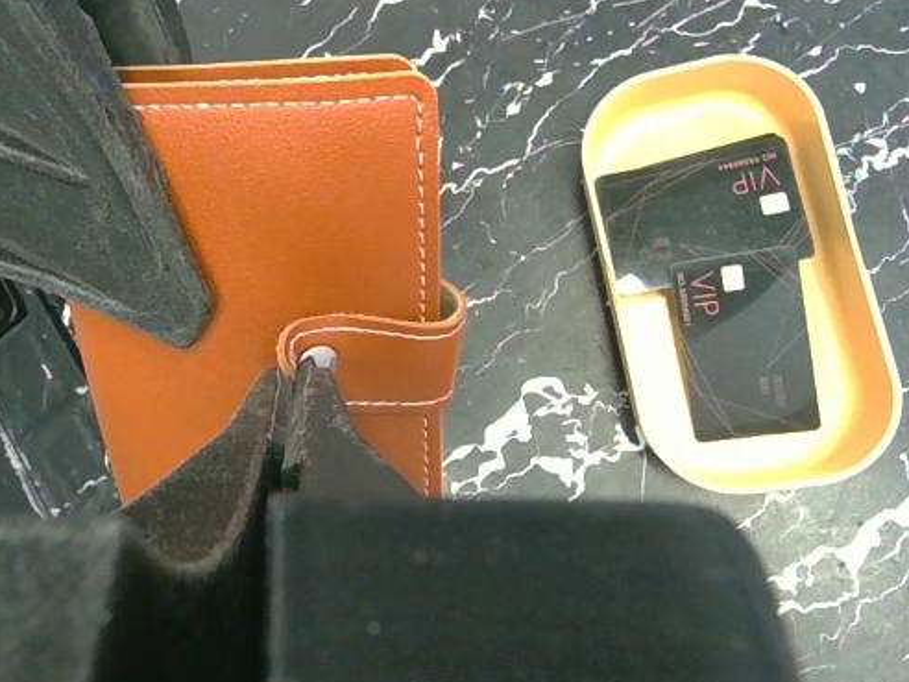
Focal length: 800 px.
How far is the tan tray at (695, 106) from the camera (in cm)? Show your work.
Actual span ≈ 19.4 cm
Edge pixels: (683, 64), (788, 486)
Apparent span = √((788 − 683)² + (486 − 64)²) = 435 px
Depth = focal length × actual span ÷ apparent span = 800 × 19.4 ÷ 435 = 35.7 cm
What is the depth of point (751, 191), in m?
0.36
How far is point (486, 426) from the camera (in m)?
0.41
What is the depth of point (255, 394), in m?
0.13
